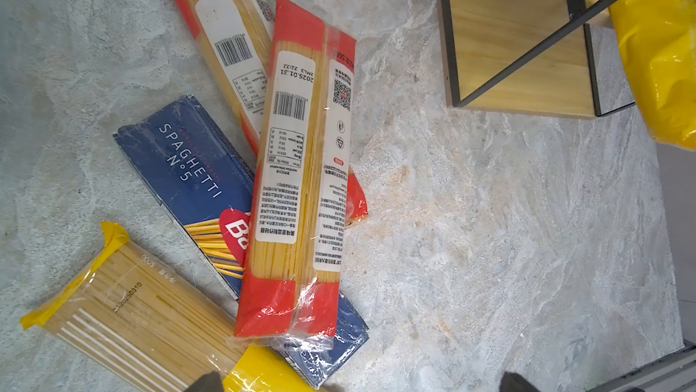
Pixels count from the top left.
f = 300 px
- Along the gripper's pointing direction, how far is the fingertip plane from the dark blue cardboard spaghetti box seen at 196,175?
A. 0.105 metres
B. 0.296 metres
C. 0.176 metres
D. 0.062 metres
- C.
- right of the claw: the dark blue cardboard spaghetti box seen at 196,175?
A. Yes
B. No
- B.
